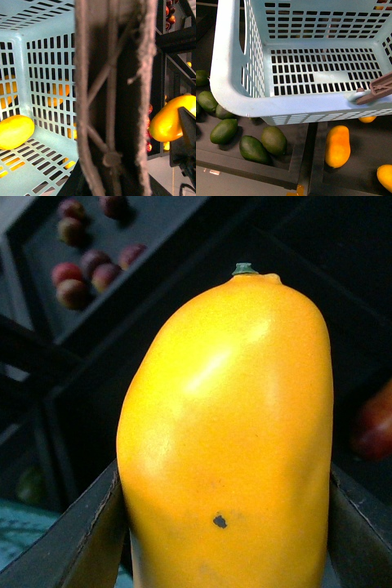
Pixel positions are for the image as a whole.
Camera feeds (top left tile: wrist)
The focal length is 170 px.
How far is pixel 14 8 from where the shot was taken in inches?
7.64

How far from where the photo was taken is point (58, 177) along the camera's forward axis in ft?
0.824

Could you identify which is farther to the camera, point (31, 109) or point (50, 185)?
point (31, 109)

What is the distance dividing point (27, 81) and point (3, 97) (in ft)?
0.185

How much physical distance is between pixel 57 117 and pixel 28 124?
5.8 cm

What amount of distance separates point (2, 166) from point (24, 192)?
69 millimetres

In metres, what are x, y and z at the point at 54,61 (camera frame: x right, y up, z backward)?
(-0.075, 0.063, -0.290)

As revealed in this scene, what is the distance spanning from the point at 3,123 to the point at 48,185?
0.142 meters

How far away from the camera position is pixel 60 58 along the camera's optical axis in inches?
10.96

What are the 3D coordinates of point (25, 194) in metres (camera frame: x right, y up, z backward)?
(-0.099, -0.133, -0.221)

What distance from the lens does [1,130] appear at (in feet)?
0.938

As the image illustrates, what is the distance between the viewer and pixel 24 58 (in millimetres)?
323

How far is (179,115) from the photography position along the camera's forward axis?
256 millimetres

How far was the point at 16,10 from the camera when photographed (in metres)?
0.200

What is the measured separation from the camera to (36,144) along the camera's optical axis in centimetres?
32.1
